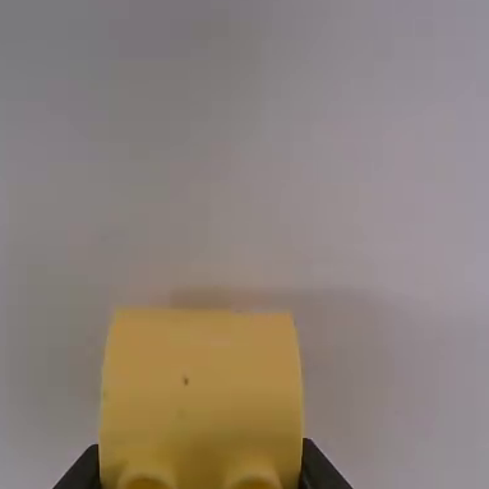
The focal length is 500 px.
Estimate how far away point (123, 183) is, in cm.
9.4
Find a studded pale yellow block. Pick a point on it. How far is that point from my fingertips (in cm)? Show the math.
Where the fingertips would meet: at (203, 470), depth ≈ 9.5 cm
Studded pale yellow block: at (203, 425), depth ≈ 7.8 cm
Ahead = object depth − fingertip depth = 7.8 − 9.5 = -1.7 cm
Right of the fingertips ≈ 0.0 cm
Down from the fingertips ≈ -1.3 cm
Straight-line distance = √(ahead² + right² + down²) = √((-1.7)² + 0.0² + (-1.3)²) = 2.1 cm
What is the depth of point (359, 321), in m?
0.11
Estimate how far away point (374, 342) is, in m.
0.11
